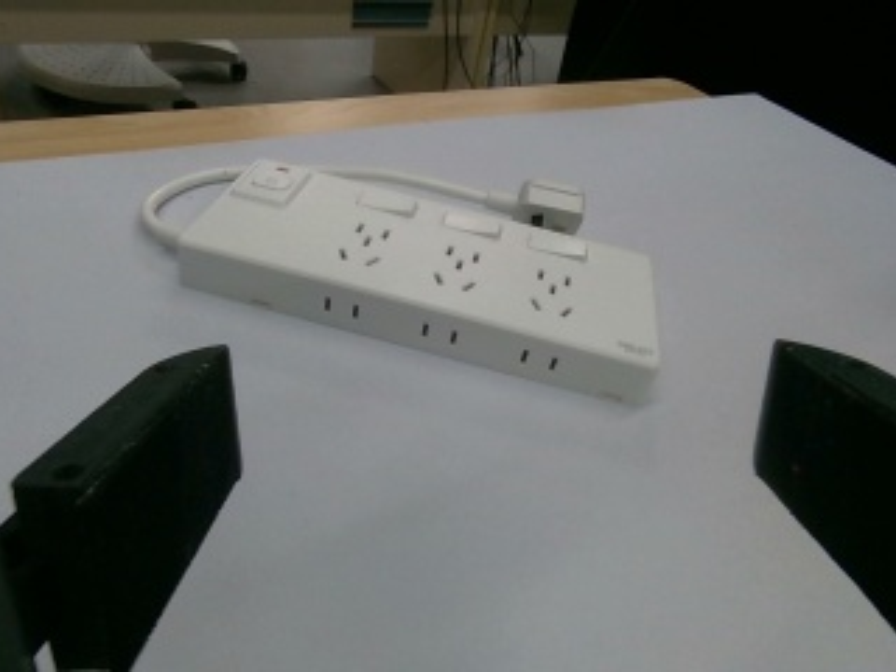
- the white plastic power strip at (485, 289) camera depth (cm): 26.9
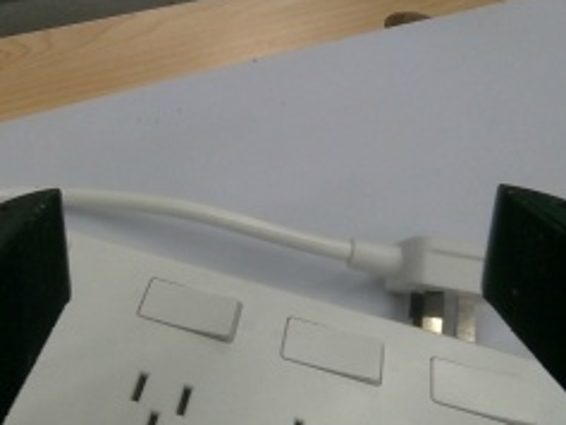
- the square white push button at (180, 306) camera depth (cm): 15.7
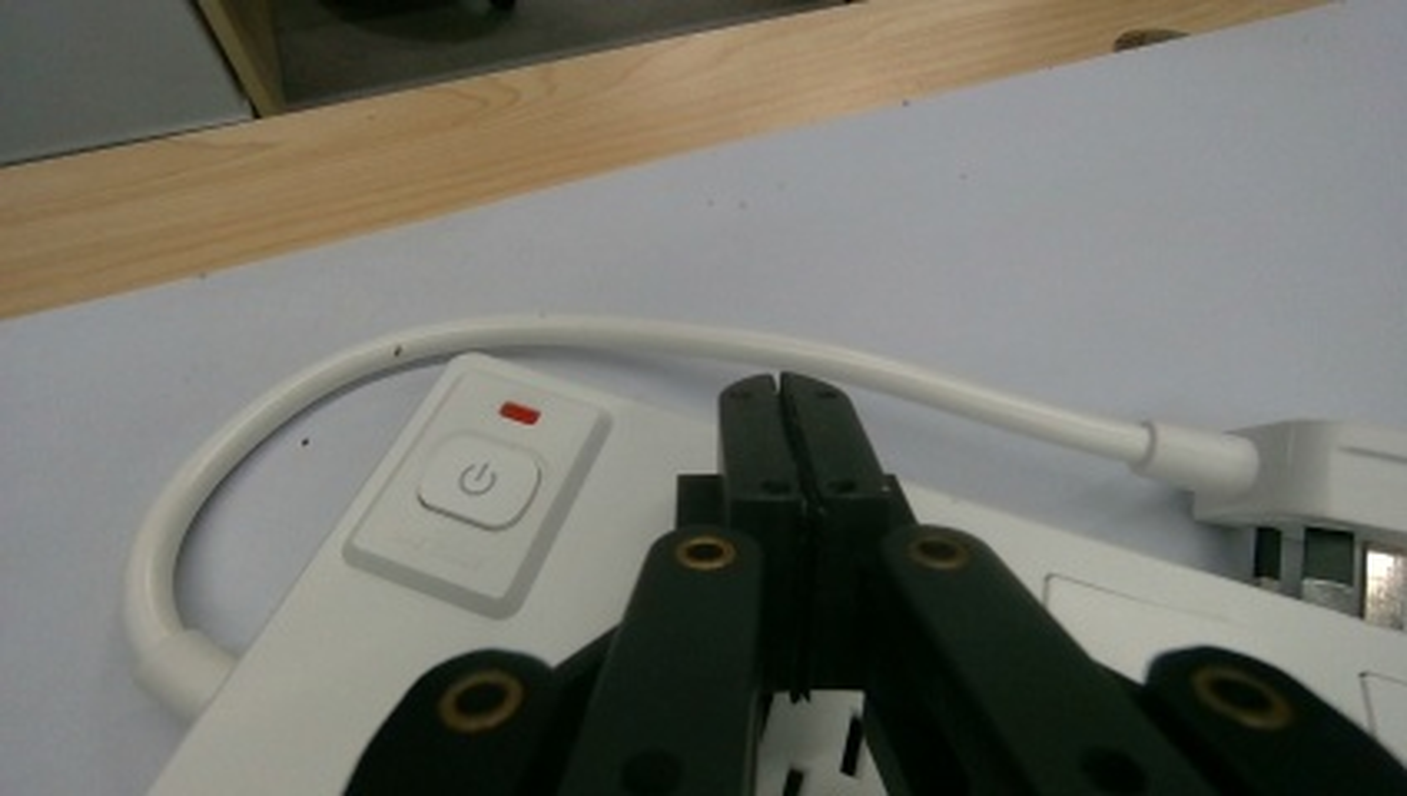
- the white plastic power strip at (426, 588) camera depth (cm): 10.5
